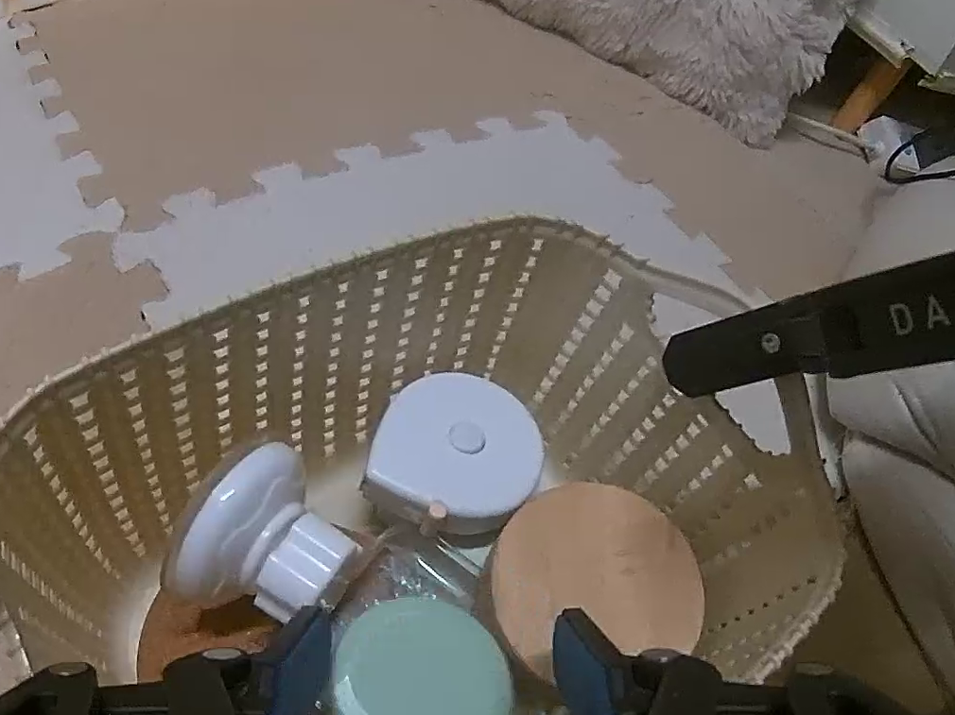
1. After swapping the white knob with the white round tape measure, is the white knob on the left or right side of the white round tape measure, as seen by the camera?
Right
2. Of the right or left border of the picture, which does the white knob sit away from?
Right
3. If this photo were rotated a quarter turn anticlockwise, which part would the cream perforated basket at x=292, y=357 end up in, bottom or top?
Bottom
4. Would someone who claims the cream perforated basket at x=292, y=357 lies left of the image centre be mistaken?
No
